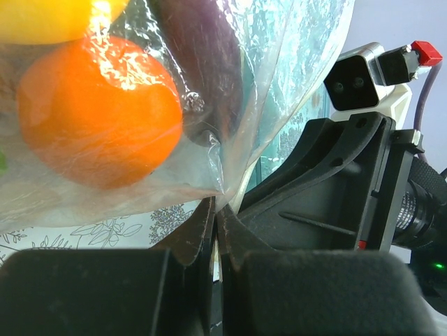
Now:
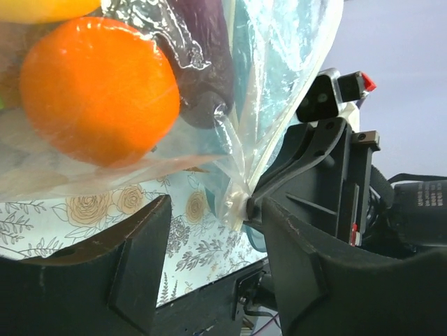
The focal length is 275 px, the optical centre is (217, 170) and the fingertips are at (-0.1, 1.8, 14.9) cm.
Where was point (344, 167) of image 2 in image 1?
[376, 174]
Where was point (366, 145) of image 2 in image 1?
[402, 147]
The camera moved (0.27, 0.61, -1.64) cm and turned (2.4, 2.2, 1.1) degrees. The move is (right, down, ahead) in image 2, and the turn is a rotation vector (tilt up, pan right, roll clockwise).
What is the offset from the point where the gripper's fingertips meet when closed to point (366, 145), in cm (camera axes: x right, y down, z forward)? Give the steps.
Match in image 1: (402, 147)
Lens distortion: too large to triangulate
Estimated depth ≈ 21.0 cm
Right of the camera = (x - centre x) * depth / focal length = (366 - 217) * 21.0 / 275 = 11.4 cm
Down from the camera = (y - centre y) * depth / focal length = (145 - 170) * 21.0 / 275 = -1.9 cm
Offset = (right, down, depth) - fingertips = (11.4, -1.9, 21.0) - (-0.1, 1.8, 14.9) = (11.5, -3.7, 6.1) cm
Between the fingers? no
